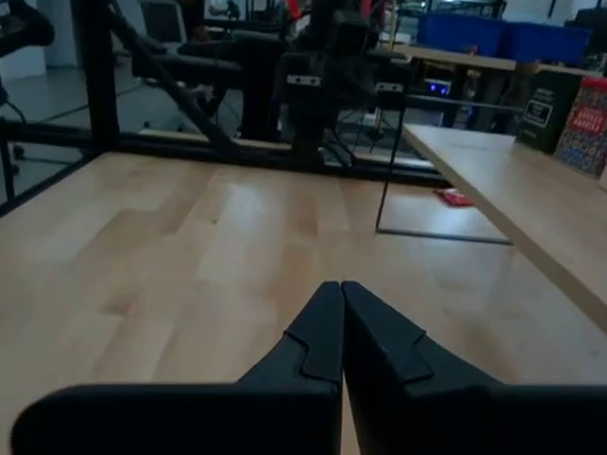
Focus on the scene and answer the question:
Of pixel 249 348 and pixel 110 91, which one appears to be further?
pixel 110 91

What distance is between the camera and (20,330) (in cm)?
32.0

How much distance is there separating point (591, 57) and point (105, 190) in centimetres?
291.0

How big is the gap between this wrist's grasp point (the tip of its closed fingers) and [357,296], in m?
0.014

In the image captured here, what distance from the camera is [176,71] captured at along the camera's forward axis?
1131 millimetres

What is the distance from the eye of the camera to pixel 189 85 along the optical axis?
1158 millimetres

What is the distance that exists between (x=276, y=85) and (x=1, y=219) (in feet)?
1.204

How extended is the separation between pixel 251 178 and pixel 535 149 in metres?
0.427

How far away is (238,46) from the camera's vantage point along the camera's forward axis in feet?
3.628

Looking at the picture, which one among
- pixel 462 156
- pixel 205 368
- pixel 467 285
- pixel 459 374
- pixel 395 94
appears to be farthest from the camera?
pixel 395 94

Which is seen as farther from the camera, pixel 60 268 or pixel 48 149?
pixel 48 149

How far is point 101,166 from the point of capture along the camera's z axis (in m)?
0.668

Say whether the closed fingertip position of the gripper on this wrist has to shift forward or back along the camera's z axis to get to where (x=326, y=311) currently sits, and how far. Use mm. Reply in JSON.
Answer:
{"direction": "back", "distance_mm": 24}

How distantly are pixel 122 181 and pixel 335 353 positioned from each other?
2.043ft

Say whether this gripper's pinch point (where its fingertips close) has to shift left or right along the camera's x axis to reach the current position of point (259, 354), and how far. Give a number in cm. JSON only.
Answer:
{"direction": "left", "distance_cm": 4.6}

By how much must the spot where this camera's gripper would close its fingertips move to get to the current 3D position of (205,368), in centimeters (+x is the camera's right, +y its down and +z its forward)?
(-8.5, 8.9, 20.4)

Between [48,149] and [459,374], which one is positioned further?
[48,149]

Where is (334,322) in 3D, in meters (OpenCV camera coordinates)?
(0.006, 0.018, 0.079)

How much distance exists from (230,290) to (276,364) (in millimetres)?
352

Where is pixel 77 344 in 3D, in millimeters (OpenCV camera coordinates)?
(-175, 91, 316)

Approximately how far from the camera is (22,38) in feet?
2.688

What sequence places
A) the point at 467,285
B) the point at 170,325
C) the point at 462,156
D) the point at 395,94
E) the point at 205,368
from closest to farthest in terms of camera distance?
the point at 205,368, the point at 170,325, the point at 462,156, the point at 467,285, the point at 395,94

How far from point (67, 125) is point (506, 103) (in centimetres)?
242.5

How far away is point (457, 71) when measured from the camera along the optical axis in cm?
262.1

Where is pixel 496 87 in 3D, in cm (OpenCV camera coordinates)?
(114.8, -83.2, 244.5)

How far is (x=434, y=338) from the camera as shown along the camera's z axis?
1.260 ft

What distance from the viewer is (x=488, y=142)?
47.0cm
